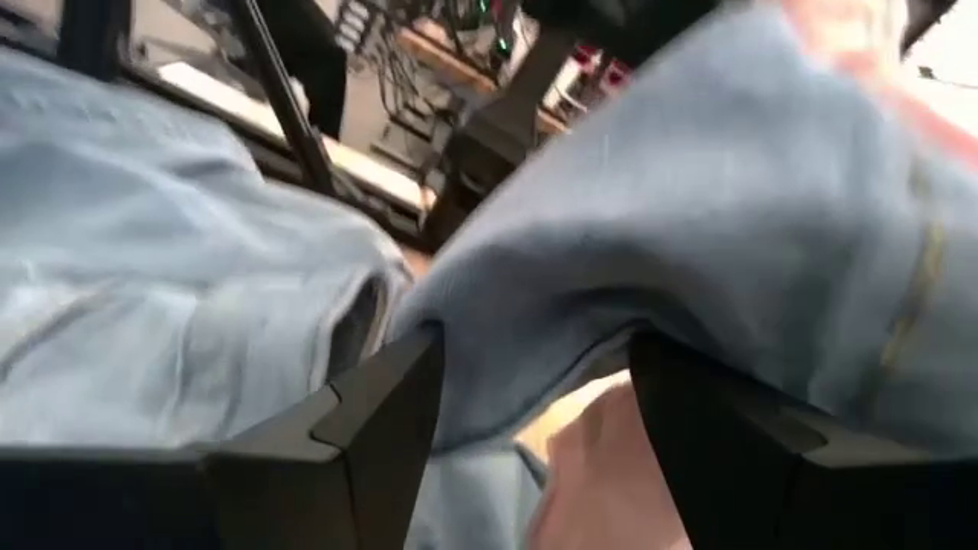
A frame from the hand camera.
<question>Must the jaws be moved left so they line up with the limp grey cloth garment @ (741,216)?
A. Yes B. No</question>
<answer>B. No</answer>
